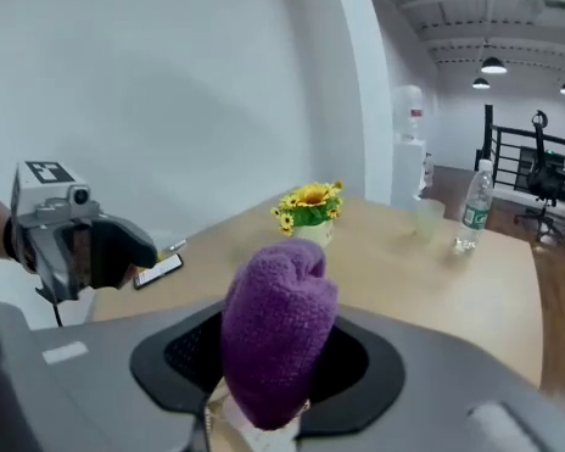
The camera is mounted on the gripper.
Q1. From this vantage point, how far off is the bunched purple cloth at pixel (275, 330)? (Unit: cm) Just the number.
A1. 6.2

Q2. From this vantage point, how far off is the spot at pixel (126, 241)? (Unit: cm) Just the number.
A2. 14.7

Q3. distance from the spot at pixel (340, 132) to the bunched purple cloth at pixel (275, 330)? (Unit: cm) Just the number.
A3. 115.0

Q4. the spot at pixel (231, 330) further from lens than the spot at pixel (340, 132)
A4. no

